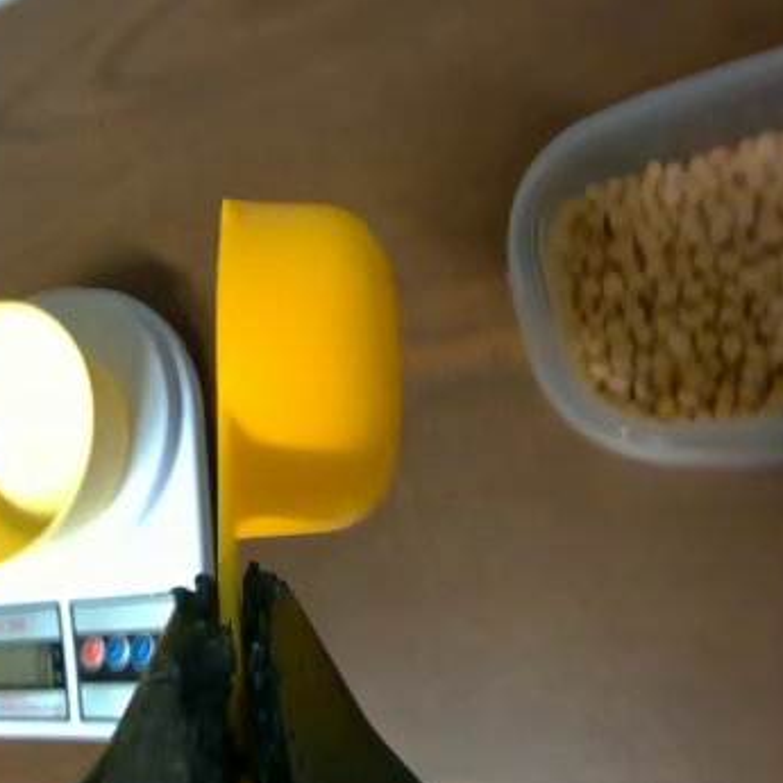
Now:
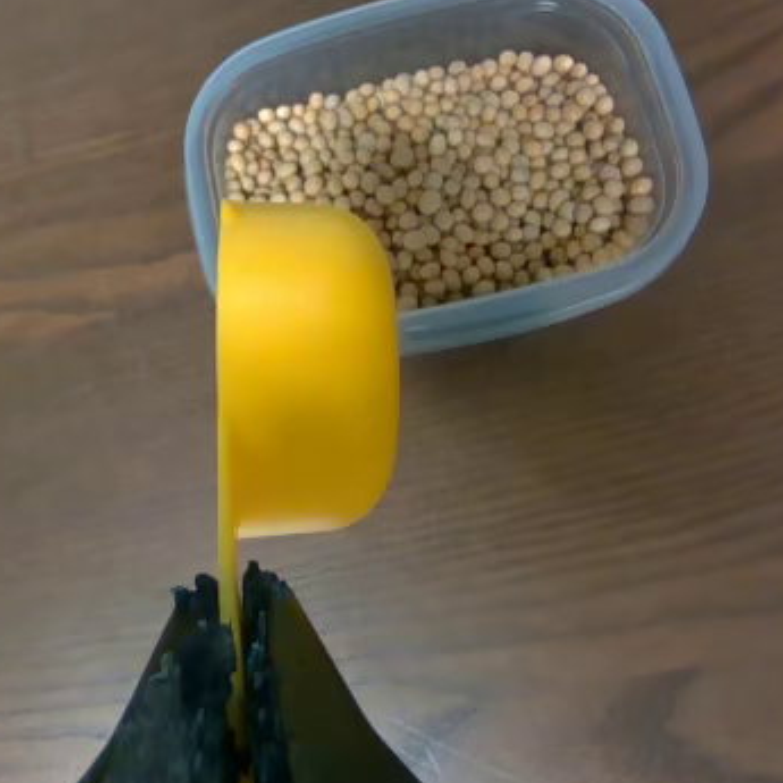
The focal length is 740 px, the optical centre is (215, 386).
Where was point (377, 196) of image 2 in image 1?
[740, 278]
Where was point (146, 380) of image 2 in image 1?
[448, 462]
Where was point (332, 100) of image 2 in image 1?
[674, 169]
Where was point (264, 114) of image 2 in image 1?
[592, 190]
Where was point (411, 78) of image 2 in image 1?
[779, 136]
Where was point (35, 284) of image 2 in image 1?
hidden
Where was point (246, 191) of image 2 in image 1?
[575, 275]
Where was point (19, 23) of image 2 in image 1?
[314, 107]
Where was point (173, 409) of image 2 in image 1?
[478, 494]
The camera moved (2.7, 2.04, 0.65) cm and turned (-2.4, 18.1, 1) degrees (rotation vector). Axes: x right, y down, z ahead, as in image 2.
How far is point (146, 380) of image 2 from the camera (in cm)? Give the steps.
In image 1: (448, 462)
Lens distortion: small
With the camera's turn undone = (448, 462) rotated by (2.4, -18.1, -1) degrees = (208, 426)
Parallax in x = 208 − 146 = 62 px
Pixels from centre = 208 − 215 = -7 px
Depth = (focal length × move right − pixels from centre × move ahead) / parallax = (740 × 2.7 − (-7) × 0.65) / 62 = (1998 − (-4.55)) / 62 = 2002.55 / 62 = 32.3 cm
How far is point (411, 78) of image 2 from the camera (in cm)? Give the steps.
In image 1: (779, 136)
Lens distortion: too large to triangulate
Depth by eye ≈ 27.2 cm
